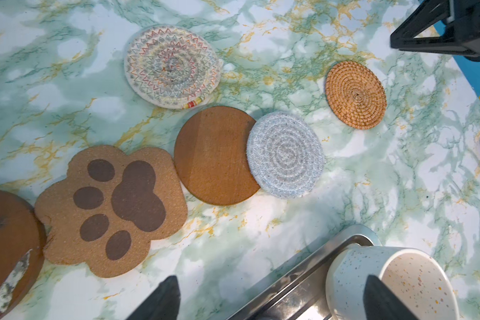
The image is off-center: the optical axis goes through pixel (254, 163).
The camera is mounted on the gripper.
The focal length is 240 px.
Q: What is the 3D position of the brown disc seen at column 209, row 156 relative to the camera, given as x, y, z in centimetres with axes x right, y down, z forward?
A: (-6.4, 0.3, 26.7)
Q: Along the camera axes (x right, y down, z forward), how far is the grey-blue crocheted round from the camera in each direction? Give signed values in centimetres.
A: (2.3, 0.2, 29.3)
